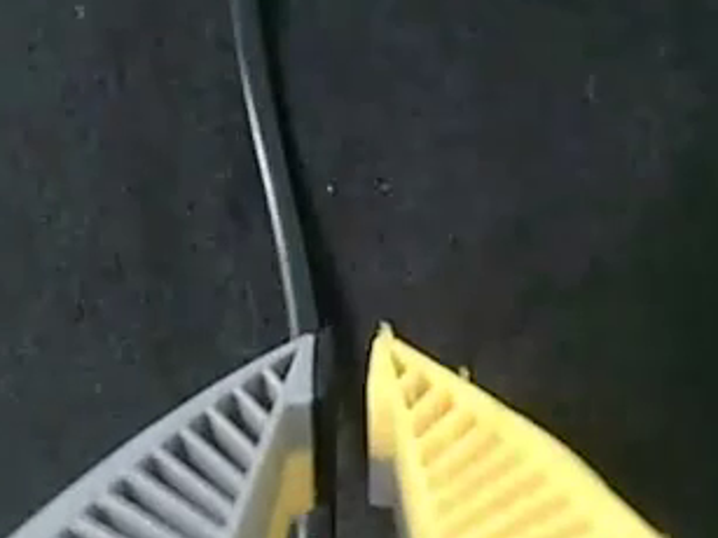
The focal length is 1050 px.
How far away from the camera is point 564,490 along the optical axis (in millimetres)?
95

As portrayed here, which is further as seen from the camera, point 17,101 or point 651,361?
point 17,101

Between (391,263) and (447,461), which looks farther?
(391,263)

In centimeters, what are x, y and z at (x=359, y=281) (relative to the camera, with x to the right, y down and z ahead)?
(0.0, 0.1, 12.2)

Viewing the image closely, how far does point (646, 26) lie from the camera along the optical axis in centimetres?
11.2

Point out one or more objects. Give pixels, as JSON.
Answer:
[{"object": "thin black cord", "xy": [267, 101]}]

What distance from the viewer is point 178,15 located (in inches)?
5.34

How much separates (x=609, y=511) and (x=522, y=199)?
3.7cm

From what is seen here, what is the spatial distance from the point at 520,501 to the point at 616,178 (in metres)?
0.037

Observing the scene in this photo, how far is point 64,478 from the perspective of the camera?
13.5 centimetres

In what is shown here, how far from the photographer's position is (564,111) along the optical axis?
115mm

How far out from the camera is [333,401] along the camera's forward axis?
118 millimetres

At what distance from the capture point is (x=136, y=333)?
133 millimetres

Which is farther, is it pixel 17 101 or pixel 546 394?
pixel 17 101

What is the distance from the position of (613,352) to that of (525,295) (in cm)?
1.1

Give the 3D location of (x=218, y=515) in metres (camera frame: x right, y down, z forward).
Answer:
(-0.012, 0.022, 0.095)

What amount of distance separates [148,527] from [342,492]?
0.033 meters

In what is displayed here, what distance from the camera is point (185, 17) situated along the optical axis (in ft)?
0.444
